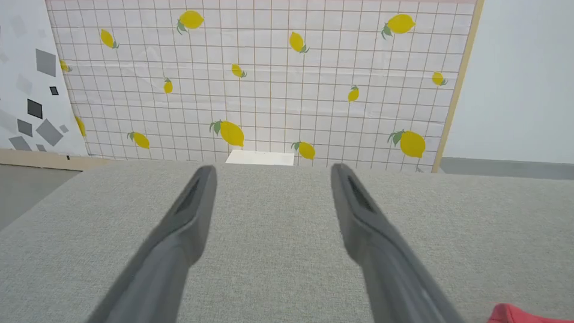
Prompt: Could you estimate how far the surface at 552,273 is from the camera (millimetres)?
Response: approximately 290 mm

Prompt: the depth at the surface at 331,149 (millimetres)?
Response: approximately 990 mm

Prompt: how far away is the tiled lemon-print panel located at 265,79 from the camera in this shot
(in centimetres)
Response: approximately 89 cm

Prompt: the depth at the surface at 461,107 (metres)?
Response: approximately 1.08 m

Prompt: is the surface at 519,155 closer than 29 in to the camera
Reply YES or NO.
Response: NO

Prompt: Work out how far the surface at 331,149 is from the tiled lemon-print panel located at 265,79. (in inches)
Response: approximately 12 in

